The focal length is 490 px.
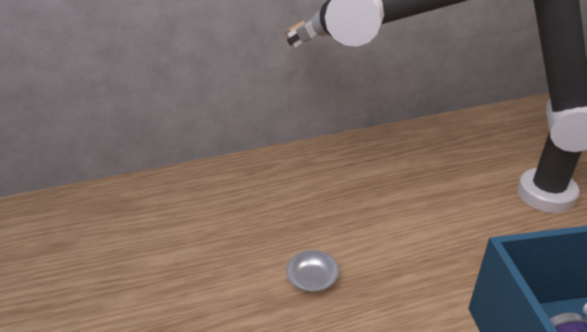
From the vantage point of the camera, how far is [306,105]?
3.874 ft

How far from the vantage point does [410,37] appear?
45.29 inches

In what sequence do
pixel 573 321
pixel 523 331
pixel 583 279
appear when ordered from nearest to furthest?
pixel 523 331, pixel 573 321, pixel 583 279

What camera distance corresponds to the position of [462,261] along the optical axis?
0.909m

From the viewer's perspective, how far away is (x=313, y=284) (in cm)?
87.3

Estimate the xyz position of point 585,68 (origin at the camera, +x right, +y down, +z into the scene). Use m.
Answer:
(0.504, -0.167, 0.849)

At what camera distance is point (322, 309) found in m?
0.836

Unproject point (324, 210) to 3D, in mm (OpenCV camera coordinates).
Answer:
(64, 93, 1029)

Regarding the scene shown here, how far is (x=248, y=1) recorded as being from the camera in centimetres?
99.5

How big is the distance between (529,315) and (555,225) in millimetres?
406

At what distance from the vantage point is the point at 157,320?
829 millimetres

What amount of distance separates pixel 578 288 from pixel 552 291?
45 mm

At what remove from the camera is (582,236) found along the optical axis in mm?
731

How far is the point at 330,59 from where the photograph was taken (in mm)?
1125

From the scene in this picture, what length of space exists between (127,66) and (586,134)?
88.5 cm

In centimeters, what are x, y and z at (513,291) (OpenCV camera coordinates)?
(29.9, 17.1, 67.0)

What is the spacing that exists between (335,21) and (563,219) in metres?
0.621

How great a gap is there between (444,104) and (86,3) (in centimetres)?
88.1

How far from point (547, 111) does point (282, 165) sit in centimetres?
56.4

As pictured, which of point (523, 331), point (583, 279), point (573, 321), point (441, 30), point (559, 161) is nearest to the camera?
point (523, 331)

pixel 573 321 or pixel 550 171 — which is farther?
pixel 550 171

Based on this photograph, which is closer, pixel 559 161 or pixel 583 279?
pixel 583 279

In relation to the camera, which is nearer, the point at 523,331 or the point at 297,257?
the point at 523,331
